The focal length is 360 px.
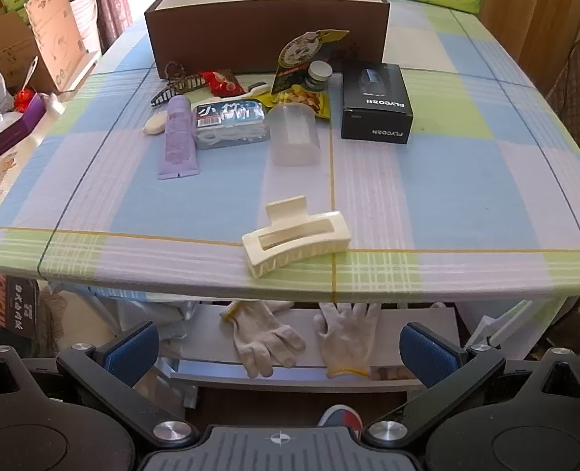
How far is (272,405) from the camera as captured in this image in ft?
2.922

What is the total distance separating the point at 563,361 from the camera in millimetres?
69

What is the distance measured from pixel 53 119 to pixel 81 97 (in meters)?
0.600

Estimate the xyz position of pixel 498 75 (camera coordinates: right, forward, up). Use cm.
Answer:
(36.9, 52.9, 28.2)

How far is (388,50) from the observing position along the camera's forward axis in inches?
21.90

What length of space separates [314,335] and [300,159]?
0.401 metres

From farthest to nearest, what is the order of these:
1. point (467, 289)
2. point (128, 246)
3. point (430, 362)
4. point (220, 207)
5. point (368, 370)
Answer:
point (368, 370) → point (220, 207) → point (128, 246) → point (467, 289) → point (430, 362)

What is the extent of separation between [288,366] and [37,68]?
127.0 centimetres

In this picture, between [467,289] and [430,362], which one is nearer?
[430,362]

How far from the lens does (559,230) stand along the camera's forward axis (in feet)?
1.081

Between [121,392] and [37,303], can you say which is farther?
[37,303]

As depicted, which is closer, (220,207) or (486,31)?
(220,207)

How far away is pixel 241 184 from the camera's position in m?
0.372

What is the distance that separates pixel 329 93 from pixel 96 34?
1.581m

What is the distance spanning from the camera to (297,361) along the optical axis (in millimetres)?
661

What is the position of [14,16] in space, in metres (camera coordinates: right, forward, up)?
(-0.921, 0.809, 0.743)

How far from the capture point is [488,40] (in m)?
0.616

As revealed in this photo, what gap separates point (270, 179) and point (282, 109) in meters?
0.088

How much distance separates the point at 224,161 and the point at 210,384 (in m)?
0.523

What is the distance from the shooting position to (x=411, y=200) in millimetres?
356

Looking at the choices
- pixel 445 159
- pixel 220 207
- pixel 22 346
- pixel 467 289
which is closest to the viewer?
pixel 467 289

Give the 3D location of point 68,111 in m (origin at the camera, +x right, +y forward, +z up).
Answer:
(-0.345, 0.478, 0.194)

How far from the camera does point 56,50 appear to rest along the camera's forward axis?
106.1 centimetres
